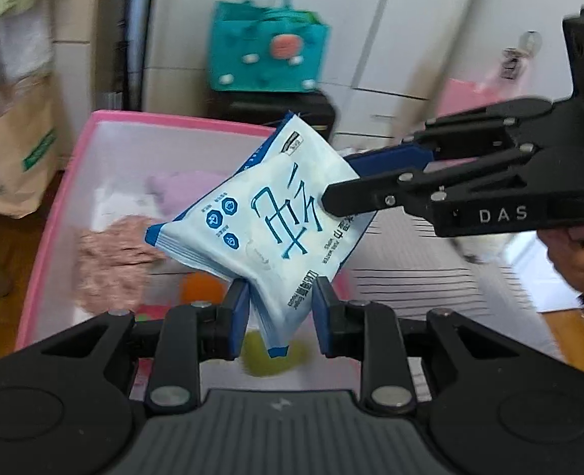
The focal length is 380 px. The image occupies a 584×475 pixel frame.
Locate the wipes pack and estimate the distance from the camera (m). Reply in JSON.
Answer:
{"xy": [261, 226], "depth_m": 0.163}

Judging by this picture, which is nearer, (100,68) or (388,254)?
(388,254)

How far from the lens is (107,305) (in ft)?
0.806

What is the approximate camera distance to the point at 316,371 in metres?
0.300

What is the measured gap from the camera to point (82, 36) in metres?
0.866

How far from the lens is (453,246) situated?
487 millimetres

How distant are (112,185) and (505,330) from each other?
48.3 centimetres

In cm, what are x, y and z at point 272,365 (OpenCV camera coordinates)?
(-1.4, 10.0, 28.2)

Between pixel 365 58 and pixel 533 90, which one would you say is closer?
pixel 533 90

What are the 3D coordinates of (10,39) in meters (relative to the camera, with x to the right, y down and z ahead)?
(-0.755, -0.509, 0.694)

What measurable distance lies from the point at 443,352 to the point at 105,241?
279 mm

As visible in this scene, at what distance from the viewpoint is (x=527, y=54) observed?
0.826m

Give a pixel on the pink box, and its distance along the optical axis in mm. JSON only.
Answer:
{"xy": [49, 241], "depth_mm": 203}

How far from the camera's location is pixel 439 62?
1.166 metres

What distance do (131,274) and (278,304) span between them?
15.7cm

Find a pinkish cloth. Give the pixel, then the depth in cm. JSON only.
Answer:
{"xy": [115, 262], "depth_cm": 27.0}

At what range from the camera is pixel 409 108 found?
129.1cm

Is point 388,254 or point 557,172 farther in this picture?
point 388,254

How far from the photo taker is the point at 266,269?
0.515ft

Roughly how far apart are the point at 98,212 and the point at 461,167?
1.113 ft
